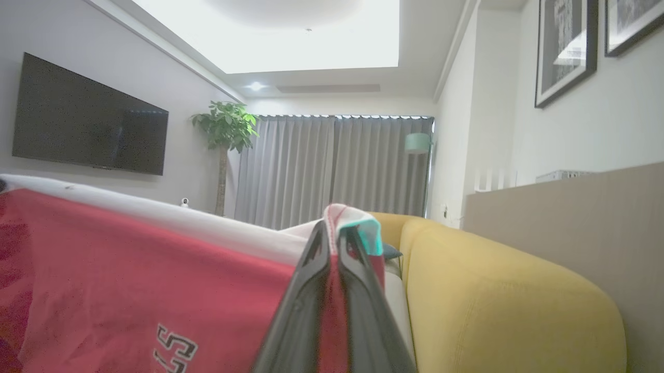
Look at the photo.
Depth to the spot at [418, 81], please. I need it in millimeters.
The spot at [418, 81] has a depth from the camera of 3278 millimeters.
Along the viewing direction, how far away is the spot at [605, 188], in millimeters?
Along the camera's viewing axis, the spot at [605, 188] is 532 millimeters out.
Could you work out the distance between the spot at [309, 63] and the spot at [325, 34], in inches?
distance from the spot at [309, 63] to the spot at [325, 34] is roughly 22.6 inches
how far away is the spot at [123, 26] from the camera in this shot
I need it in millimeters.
Looking through the camera, the spot at [123, 26] is about 2294 millimeters away.
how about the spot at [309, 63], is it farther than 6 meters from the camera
No
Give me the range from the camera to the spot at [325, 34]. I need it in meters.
Seen from the camera, the spot at [325, 34] lies at a depth of 2.601 meters.
